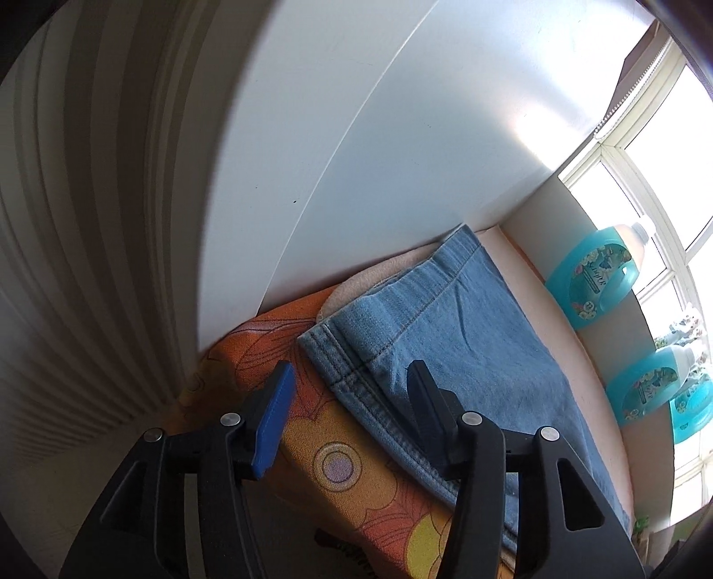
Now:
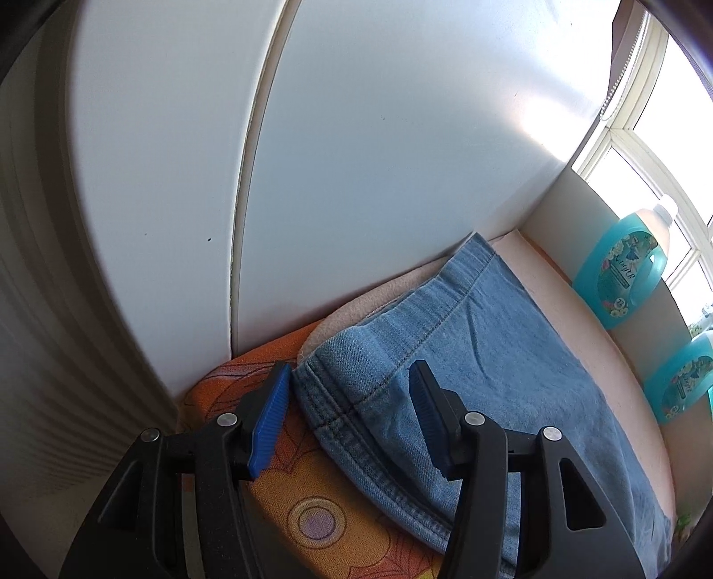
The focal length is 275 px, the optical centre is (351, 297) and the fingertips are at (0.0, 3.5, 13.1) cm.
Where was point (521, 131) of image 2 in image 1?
[517, 139]
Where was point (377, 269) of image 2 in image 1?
[380, 246]
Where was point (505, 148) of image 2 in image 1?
[503, 154]
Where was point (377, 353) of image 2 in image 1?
[385, 319]
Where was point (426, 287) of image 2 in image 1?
[422, 267]
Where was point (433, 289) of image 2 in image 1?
[428, 269]
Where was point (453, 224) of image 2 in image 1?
[446, 214]
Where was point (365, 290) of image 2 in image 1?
[371, 263]
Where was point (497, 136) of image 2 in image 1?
[495, 141]
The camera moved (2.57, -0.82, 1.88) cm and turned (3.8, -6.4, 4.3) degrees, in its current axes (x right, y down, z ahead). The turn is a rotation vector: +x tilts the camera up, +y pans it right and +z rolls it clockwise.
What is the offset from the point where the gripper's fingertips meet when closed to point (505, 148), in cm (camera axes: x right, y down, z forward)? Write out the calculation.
In image 1: (503, 154)
Lens distortion: noticeable, but triangulation still works here
With the camera's turn undone = (503, 154) rotated by (-3.8, 6.4, -4.3) degrees = (528, 155)
Parallax in x = 528 - 505 = 23 px
Pixels from centre = 528 - 351 = 177 px
Depth = (focal length × move right - pixels from centre × move ahead) / parallax = (275 × 2.57 - 177 × 1.88) / 23 = (706.75 - 332.76) / 23 = 373.99 / 23 = 16.3 cm
Right of the camera ≈ 11.7 cm
Down from the camera ≈ -11.3 cm
From the fingertips = (right, down, depth) - fingertips = (11.7, -11.3, 16.3) - (0.0, 3.5, 13.1) = (11.7, -14.8, 3.2) cm
Between the fingers? no
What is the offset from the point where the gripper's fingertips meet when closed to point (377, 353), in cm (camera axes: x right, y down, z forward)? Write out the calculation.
In image 1: (385, 319)
Lens distortion: small
With the camera's turn undone = (385, 319) rotated by (-3.8, 6.4, -4.3) degrees = (419, 334)
Parallax in x = 419 - 377 = 42 px
Pixels from centre = 419 - 351 = 68 px
Depth = (focal length × move right - pixels from centre × move ahead) / parallax = (275 × 2.57 - 68 × 1.88) / 42 = (706.75 - 127.84) / 42 = 578.91 / 42 = 13.8 cm
Right of the camera = (x - centre x) × depth / focal length = (377 - 351) × 13.8 / 275 = 1.3 cm
Down from the camera = (y - centre y) × depth / focal length = (353 - 297) × 13.8 / 275 = 2.8 cm
From the fingertips = (right, down, depth) - fingertips = (1.3, 2.8, 13.8) - (0.0, 3.5, 13.1) = (1.3, -0.7, 0.7) cm
Between the fingers? maybe
